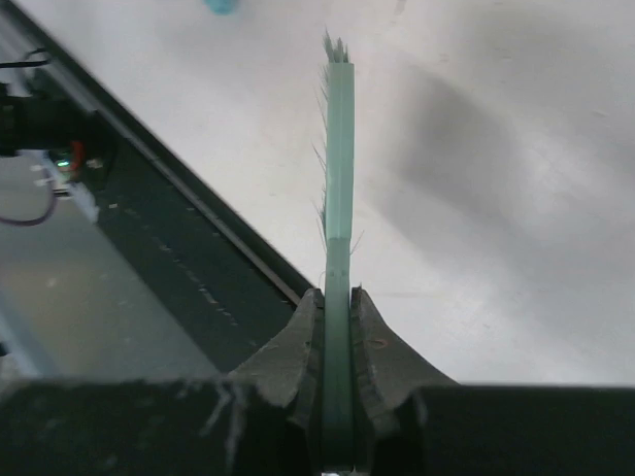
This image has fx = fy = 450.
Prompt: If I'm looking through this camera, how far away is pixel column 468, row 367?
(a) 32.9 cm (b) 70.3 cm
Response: a

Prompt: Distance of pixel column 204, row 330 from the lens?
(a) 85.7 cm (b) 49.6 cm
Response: b

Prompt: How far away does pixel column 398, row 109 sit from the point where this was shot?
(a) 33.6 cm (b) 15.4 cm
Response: a

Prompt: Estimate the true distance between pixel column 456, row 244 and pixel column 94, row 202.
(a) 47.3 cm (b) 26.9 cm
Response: a

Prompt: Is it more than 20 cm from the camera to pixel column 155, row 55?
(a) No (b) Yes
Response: b

